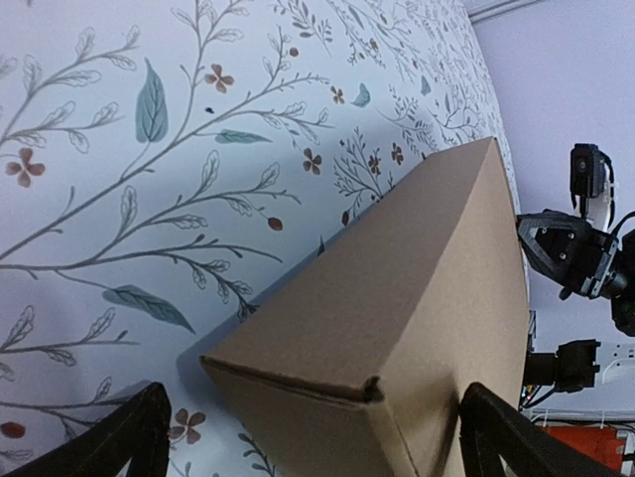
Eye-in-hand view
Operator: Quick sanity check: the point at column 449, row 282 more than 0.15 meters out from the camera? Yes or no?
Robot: No.
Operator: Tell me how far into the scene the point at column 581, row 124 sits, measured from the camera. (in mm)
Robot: 550 millimeters.
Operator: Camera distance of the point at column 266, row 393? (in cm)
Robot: 8.1 centimeters.
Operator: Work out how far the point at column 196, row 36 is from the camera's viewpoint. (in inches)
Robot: 4.9 inches.
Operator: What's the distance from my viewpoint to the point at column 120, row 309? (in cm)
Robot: 9.5 centimeters.
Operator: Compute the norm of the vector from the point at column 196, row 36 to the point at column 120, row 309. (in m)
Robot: 0.116 meters.
